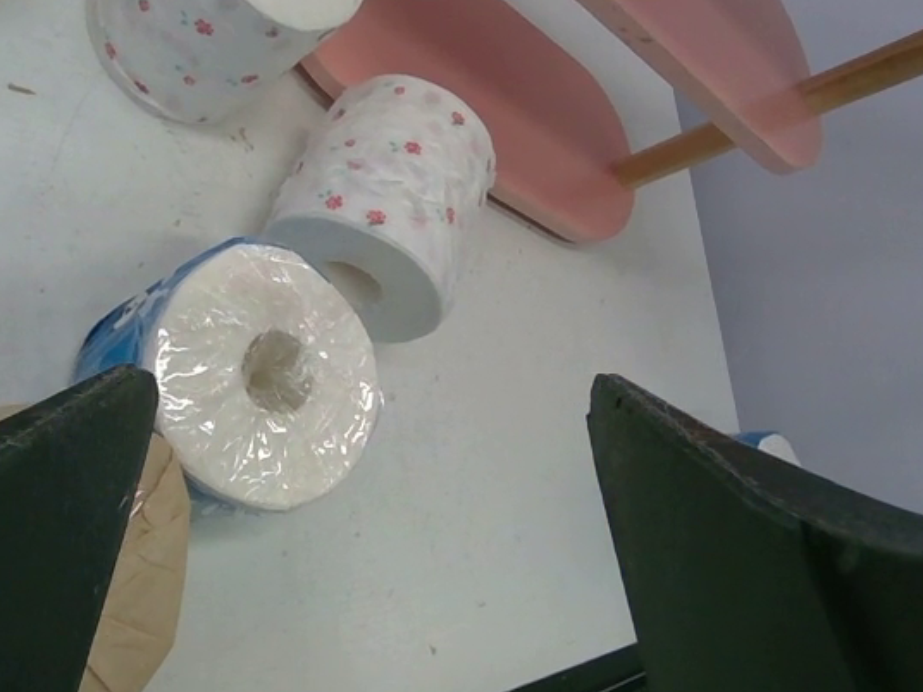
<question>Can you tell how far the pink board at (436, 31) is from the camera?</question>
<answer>~0.559 m</answer>
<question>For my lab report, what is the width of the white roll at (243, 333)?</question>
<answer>~0.112 m</answer>
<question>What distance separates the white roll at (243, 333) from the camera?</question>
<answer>~0.299 m</answer>
